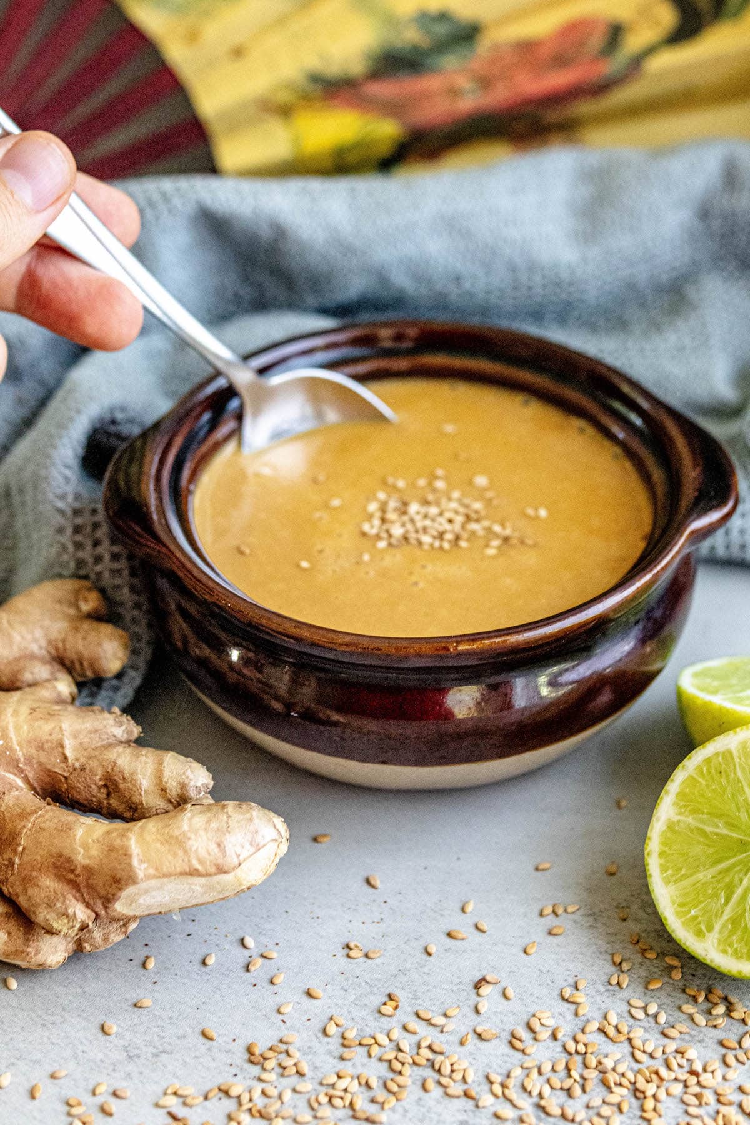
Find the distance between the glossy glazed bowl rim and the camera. The glossy glazed bowl rim lies at roughly 350 mm from the camera.
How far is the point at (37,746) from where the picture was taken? The distance from the camera to the point at (37,746) is 372 mm.
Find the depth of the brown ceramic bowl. Relative to the camera, the brown ceramic bowl sits at a depth of 357 mm.
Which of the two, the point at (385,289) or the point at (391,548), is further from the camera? From the camera's viewpoint, the farther of the point at (385,289) and the point at (391,548) is the point at (385,289).
